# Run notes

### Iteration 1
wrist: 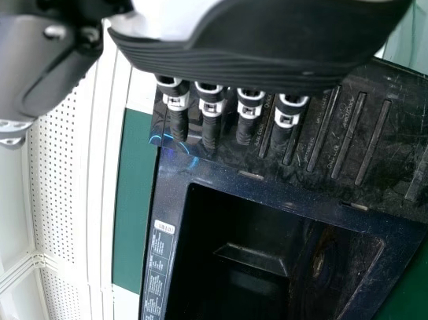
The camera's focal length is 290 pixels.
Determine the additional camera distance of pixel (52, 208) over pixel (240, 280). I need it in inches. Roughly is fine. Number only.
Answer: 15

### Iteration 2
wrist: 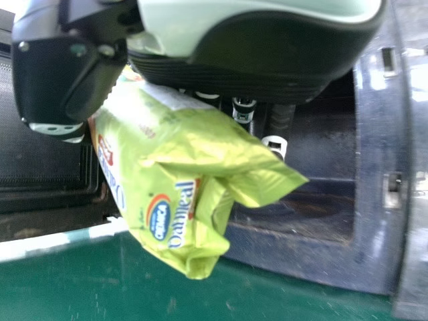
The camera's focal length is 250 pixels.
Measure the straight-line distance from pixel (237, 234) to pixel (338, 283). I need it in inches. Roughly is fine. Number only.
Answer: 4
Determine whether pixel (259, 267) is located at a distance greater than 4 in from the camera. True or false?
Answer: True
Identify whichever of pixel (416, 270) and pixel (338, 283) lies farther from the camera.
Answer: pixel (338, 283)
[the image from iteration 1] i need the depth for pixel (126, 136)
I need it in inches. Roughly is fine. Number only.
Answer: 29

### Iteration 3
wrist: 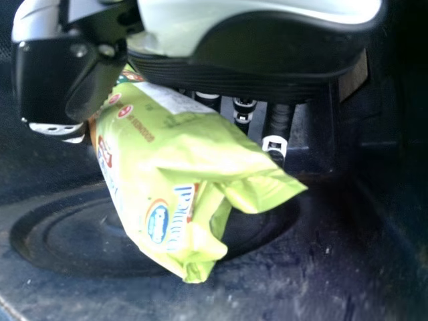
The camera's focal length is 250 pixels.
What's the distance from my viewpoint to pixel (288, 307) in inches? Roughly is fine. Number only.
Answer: 3
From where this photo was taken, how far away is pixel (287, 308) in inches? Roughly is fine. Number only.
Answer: 3
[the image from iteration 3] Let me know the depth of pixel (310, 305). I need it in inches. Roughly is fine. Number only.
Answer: 3
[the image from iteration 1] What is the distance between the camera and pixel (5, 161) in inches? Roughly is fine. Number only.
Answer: 30
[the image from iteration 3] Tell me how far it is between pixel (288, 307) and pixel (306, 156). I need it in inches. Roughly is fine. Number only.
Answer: 10
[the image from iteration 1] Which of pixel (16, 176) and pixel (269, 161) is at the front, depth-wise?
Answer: pixel (269, 161)
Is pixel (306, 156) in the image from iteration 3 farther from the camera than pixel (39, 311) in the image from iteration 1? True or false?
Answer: False
